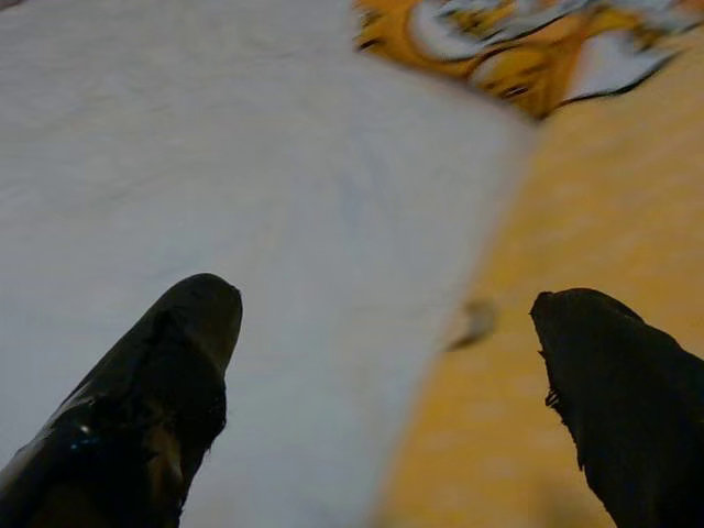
**Question:** Can you see whether pixel <318, 268> or pixel <216, 285> is farther from the camera?
**Answer:** Pixel <318, 268> lies farther out.

**Question:** Can you see whether pixel <613, 123> or pixel <186, 407> is farther from the camera?
**Answer:** Pixel <613, 123> lies farther out.

**Question:** Can you see whether pixel <172, 429> or pixel <458, 146> is farther from the camera?
**Answer:** Pixel <458, 146> lies farther out.

**Question:** i need the depth for pixel <592, 96>
I need it in centimeters. Round it.
**Answer:** The depth is 37 centimeters.

**Question:** What distance is there between pixel <613, 123> and pixel <458, 146> in centimeters? Round it.
**Answer:** Estimated: 13 centimeters.

